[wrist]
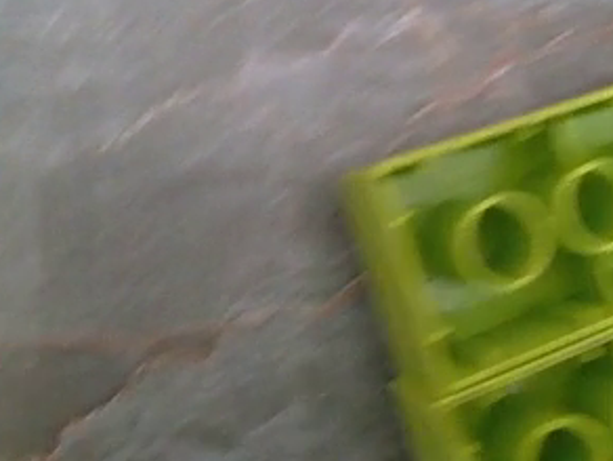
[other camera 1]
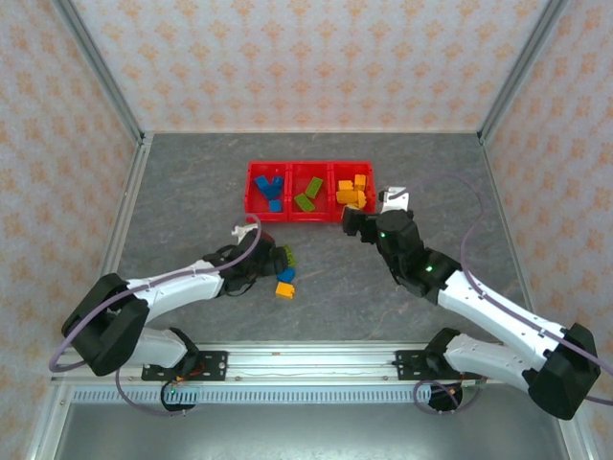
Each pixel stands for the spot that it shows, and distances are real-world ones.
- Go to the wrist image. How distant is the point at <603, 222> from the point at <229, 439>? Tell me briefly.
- My estimate is 6.4 centimeters.
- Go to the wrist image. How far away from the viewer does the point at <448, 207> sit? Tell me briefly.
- About 12.0 centimeters.
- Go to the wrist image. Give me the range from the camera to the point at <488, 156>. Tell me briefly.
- The point at <488, 156> sits about 12.7 centimeters away.
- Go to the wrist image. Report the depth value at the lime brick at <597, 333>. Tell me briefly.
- 11.6 centimeters.
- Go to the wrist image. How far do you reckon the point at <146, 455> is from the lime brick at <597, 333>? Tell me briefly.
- Roughly 6.7 centimeters.
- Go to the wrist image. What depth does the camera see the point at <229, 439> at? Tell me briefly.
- 12.7 centimeters or so.
